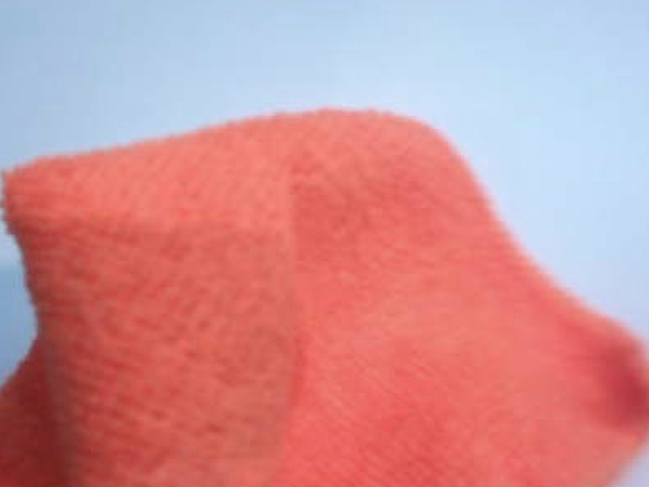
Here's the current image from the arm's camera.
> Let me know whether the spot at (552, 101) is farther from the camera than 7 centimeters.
Yes
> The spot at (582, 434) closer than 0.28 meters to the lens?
Yes
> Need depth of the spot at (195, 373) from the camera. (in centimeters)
About 7 centimeters
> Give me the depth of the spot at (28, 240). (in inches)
About 3 inches
